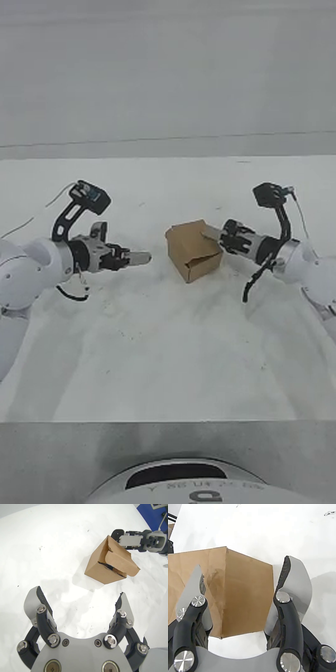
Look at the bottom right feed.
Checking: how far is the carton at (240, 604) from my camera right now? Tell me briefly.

Maybe 12.9cm.

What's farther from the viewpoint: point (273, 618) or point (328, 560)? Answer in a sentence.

Point (328, 560) is further away.

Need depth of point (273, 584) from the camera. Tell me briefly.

Roughly 17.9cm from the viewpoint.

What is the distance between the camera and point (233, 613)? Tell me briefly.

About 12.3cm.

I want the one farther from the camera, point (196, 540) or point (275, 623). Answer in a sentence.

Point (196, 540), it's more distant.

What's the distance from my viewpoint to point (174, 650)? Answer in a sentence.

I'd estimate 6.4cm.

